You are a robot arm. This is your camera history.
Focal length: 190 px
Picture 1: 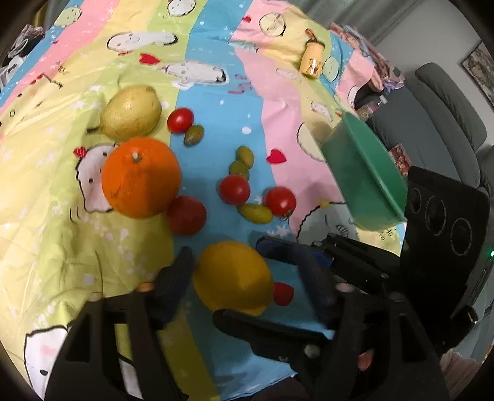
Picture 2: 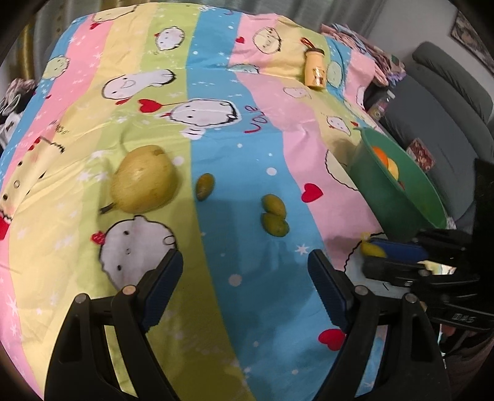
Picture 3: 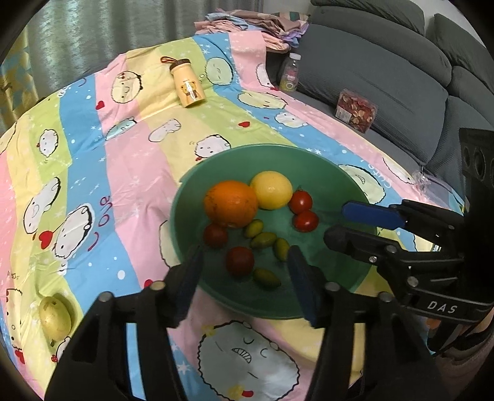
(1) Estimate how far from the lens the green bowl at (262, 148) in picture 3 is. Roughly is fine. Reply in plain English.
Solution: The camera is separated from the green bowl at (262, 148) in picture 3 by 24 centimeters.
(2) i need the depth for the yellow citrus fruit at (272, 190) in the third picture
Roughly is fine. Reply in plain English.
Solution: In camera coordinates, the yellow citrus fruit at (272, 190) in the third picture has a depth of 24 centimeters.
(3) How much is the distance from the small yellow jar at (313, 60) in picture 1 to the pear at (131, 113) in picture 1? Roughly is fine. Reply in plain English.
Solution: The straight-line distance between the small yellow jar at (313, 60) in picture 1 and the pear at (131, 113) in picture 1 is 57 centimeters.
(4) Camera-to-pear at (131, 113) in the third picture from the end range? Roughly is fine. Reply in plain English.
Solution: The picture puts the pear at (131, 113) in the third picture from the end at a depth of 13 centimeters.
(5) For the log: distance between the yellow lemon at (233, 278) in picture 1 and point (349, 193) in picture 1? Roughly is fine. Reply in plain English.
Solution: The direct distance between the yellow lemon at (233, 278) in picture 1 and point (349, 193) in picture 1 works out to 18 centimeters.
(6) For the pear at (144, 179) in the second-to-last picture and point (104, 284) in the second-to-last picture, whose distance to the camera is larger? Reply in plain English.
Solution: Seen from the camera, of the pear at (144, 179) in the second-to-last picture and point (104, 284) in the second-to-last picture the further one is the pear at (144, 179) in the second-to-last picture.
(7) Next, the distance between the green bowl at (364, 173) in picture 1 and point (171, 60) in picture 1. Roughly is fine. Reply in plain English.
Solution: Point (171, 60) in picture 1 lies at a distance from the green bowl at (364, 173) in picture 1 of about 35 centimeters.
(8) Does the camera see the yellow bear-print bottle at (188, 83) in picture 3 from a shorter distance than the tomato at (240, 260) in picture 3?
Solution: no
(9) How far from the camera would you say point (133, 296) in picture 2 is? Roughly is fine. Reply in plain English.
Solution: The distance from the camera to point (133, 296) in picture 2 comes out to 6 centimeters.
